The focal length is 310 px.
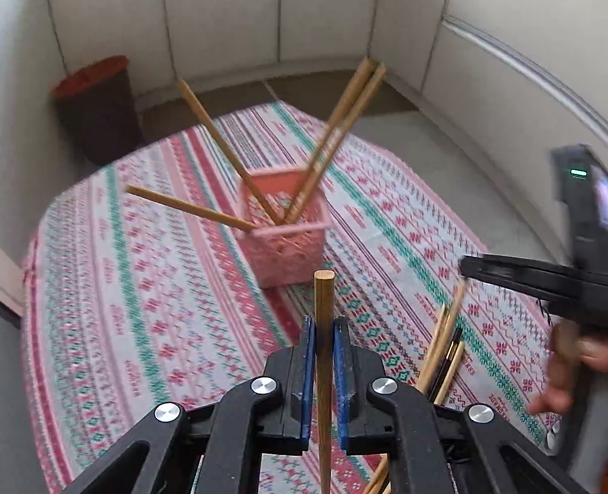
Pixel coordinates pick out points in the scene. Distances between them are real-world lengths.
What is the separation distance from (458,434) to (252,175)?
26.6 cm

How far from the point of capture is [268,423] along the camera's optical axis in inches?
2.66

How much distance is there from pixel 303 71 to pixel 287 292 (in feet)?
3.787

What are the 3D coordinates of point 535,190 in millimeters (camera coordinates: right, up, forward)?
(616, 156, 649)

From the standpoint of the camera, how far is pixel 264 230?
24.5cm

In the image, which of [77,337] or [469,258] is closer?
[469,258]

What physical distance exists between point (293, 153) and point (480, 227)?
1.842 ft

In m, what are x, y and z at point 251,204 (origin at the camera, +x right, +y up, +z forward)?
(-0.052, 0.042, 0.302)

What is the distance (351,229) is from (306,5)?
3.379 ft

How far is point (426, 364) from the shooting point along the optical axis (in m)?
0.277

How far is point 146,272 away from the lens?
33.4cm

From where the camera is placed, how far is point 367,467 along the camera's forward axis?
0.731ft

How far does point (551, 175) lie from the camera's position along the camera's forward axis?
583 mm

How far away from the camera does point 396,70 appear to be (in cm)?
104.1

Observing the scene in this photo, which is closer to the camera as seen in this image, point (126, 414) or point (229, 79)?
point (126, 414)

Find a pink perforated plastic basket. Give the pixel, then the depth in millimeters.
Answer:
(288, 243), 264 millimeters

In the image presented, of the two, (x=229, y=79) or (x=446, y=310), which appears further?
(x=229, y=79)

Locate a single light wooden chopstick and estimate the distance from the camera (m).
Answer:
(324, 374), 0.115 m

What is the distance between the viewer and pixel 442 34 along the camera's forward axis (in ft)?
2.434
